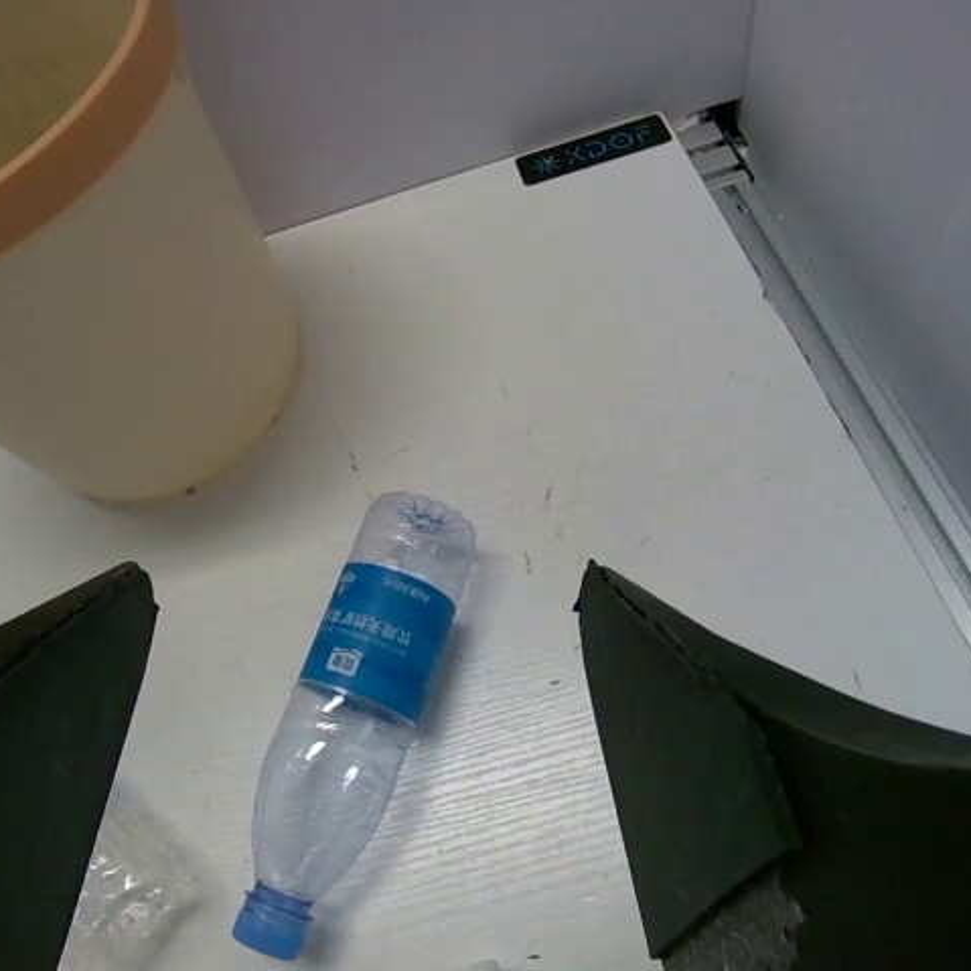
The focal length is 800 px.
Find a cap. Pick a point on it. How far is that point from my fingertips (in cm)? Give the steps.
Where the fingertips would meet: at (364, 585), depth ≈ 14.9 cm
Cap: at (272, 921), depth ≈ 34.7 cm
Ahead = object depth - fingertip depth = 34.7 - 14.9 = 19.8 cm
Right of the fingertips ≈ -4.9 cm
Down from the fingertips ≈ 17.0 cm
Straight-line distance = √(ahead² + right² + down²) = √(19.8² + (-4.9)² + 17.0²) = 26.6 cm
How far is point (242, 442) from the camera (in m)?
0.514
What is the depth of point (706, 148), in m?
0.577
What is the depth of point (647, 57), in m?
0.556
